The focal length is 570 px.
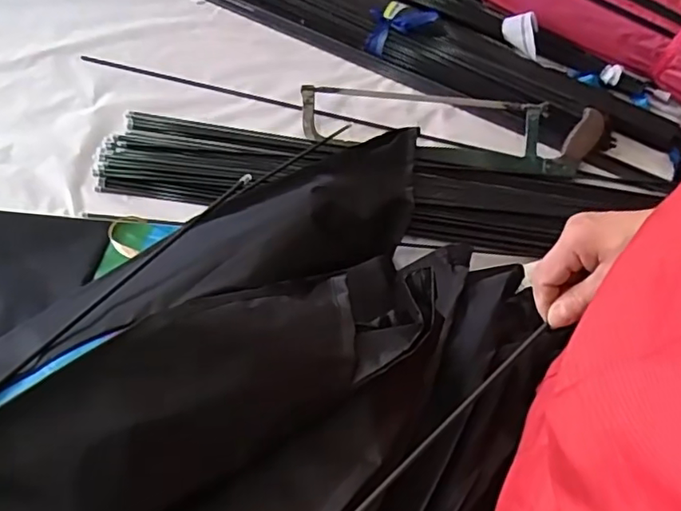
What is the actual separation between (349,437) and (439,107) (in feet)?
2.039

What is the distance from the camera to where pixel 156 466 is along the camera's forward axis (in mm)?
422

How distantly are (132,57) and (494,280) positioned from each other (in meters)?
0.701

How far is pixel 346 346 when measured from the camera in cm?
47.8

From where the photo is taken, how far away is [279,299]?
513mm

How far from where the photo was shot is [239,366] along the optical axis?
17.48 inches

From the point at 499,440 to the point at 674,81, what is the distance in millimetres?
741

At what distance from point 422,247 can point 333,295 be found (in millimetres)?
272

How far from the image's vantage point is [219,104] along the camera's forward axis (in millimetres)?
912

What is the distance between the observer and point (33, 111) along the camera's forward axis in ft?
2.876

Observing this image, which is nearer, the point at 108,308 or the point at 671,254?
the point at 671,254

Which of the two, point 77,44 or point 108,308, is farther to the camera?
point 77,44

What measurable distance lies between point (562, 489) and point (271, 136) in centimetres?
66.3

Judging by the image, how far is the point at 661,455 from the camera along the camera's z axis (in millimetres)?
221

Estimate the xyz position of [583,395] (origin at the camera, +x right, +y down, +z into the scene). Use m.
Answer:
(0.118, 0.068, 0.276)

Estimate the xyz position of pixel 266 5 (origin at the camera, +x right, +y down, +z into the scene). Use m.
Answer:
(-0.136, -0.457, 1.039)

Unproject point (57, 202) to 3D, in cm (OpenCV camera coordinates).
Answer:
(-39.4, -7.4, 79.0)

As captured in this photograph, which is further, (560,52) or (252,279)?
(560,52)

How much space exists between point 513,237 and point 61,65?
0.770 m

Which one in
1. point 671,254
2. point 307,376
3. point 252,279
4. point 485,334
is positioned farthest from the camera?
point 485,334

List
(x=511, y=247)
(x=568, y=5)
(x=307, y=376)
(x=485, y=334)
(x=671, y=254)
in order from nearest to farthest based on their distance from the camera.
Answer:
(x=671, y=254) < (x=307, y=376) < (x=485, y=334) < (x=511, y=247) < (x=568, y=5)

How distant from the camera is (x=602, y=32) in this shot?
3.118 feet

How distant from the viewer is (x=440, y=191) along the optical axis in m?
0.821
